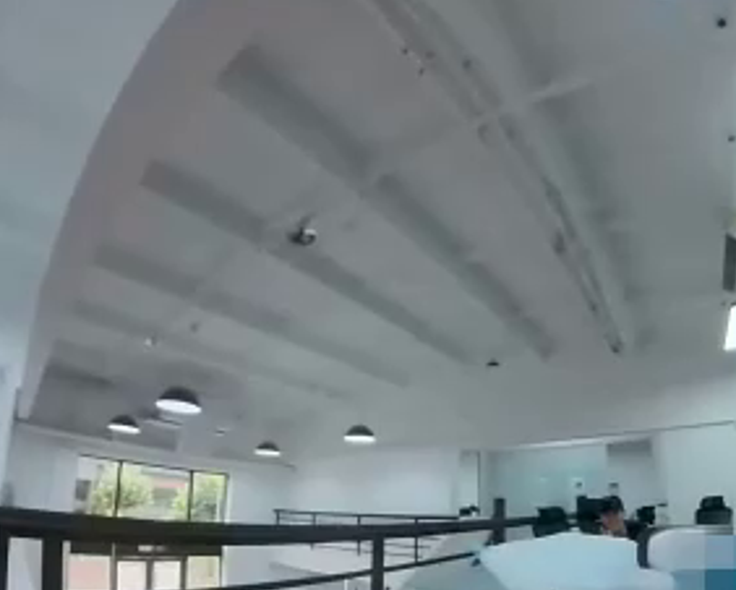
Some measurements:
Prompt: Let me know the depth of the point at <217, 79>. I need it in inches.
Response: 99.7 inches

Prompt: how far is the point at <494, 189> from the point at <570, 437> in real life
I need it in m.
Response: 3.968 meters

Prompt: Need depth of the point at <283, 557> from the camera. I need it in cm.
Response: 726.0 centimeters

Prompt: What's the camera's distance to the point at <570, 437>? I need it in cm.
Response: 504.0 centimeters

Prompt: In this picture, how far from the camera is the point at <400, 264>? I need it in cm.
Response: 440.5 centimeters

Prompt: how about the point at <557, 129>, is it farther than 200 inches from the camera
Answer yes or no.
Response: No

